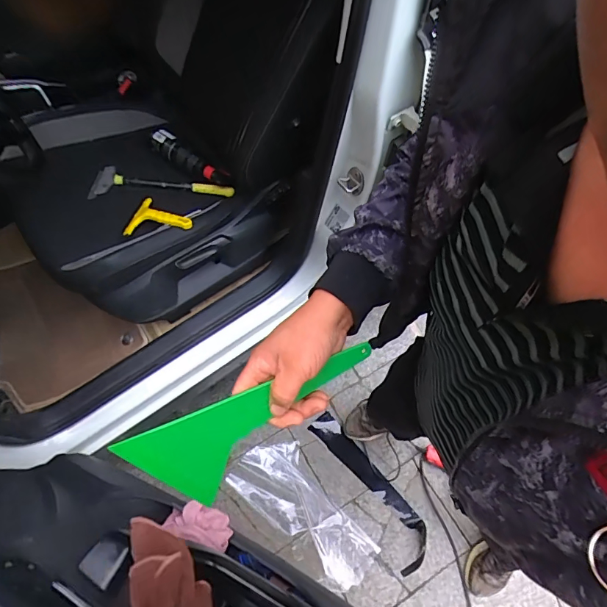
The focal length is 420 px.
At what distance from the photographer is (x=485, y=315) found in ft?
0.961

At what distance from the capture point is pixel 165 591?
0.418 meters

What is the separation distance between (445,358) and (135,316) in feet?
3.080

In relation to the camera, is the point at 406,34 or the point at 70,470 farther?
the point at 70,470

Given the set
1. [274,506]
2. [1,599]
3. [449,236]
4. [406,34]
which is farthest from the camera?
[274,506]

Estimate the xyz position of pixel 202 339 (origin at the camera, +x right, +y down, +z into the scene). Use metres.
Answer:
(-0.280, 0.101, 1.170)

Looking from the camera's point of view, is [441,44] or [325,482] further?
[325,482]

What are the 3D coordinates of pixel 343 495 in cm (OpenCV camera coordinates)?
(13.1, 63.0, 138.4)

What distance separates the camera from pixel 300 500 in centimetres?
137.4

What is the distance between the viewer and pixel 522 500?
0.947 ft

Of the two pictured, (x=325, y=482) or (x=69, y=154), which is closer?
(x=69, y=154)

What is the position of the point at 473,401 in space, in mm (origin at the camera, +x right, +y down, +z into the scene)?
(139, 80, 346)

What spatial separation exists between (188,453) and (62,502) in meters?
0.448

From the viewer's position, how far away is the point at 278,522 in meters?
1.352

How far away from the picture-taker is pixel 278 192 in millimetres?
1064

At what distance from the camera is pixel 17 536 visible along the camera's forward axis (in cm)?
50.9

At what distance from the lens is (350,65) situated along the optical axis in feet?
2.074

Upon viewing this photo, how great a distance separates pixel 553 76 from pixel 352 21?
487mm

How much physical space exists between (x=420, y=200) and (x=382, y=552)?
4.353 feet

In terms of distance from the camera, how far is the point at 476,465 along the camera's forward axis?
0.348 metres

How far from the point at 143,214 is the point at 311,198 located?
1.348 ft

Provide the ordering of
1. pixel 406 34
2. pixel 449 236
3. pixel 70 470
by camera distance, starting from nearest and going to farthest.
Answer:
pixel 449 236
pixel 406 34
pixel 70 470

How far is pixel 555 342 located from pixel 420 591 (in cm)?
137.5
